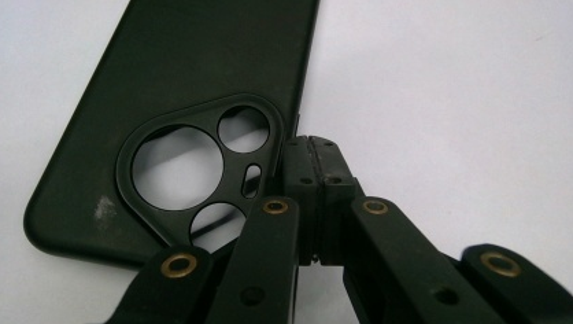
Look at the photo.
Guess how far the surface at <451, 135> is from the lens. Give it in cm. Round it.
13 centimetres

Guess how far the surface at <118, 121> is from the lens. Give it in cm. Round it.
10 centimetres

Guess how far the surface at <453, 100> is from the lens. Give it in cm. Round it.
14 centimetres

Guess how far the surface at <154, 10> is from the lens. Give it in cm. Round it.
12 centimetres

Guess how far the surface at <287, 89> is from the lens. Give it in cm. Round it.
12 centimetres

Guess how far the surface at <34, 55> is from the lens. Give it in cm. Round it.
12 centimetres

